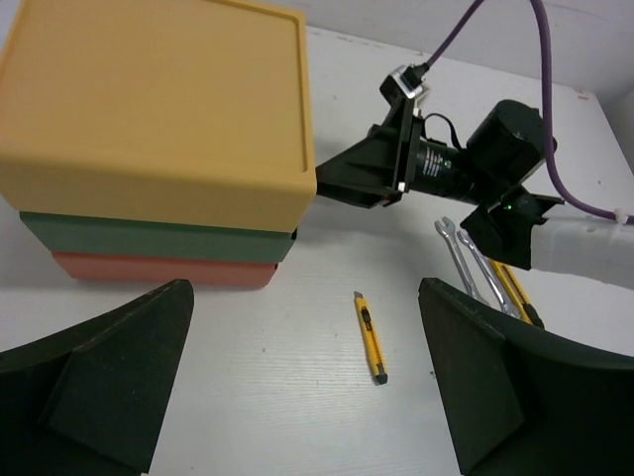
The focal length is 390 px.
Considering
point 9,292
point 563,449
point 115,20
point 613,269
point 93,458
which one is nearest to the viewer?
point 563,449

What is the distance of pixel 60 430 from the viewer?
2.96 inches

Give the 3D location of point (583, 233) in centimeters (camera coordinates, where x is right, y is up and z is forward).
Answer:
(23.5, 0.9, 34.0)

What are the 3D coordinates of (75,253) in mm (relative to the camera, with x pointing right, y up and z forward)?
(-199, -8, 313)

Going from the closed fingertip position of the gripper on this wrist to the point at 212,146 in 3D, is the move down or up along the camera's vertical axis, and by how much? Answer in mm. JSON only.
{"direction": "up", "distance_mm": 77}

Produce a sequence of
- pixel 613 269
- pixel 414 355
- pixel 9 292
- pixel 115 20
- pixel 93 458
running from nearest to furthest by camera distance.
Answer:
pixel 93 458
pixel 115 20
pixel 613 269
pixel 9 292
pixel 414 355

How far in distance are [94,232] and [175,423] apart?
197 millimetres

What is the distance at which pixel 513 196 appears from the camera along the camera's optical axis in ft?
1.263

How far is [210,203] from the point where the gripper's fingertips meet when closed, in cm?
13.3

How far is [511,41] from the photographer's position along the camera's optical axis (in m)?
0.722

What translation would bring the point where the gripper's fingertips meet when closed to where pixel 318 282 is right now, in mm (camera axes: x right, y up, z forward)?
(4, -29, 311)

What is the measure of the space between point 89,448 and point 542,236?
0.390 m

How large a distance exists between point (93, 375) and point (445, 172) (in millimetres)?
372

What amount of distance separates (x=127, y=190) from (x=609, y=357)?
245 mm

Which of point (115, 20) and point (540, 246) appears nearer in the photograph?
point (115, 20)

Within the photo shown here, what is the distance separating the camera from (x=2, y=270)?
1.213ft

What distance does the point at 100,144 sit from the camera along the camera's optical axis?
0.722 feet

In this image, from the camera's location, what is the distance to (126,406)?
100 millimetres

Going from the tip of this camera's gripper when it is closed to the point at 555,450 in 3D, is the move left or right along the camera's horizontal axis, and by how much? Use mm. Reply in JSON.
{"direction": "right", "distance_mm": 48}

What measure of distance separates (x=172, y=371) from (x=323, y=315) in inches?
12.63

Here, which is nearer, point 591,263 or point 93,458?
point 93,458

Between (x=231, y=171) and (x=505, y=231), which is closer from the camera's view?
(x=231, y=171)

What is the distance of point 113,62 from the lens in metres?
0.247

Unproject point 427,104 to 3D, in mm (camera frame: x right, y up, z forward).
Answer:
(187, 241, 668)

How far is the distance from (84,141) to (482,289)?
0.486 metres

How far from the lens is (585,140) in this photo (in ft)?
2.526

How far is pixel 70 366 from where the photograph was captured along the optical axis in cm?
7.8
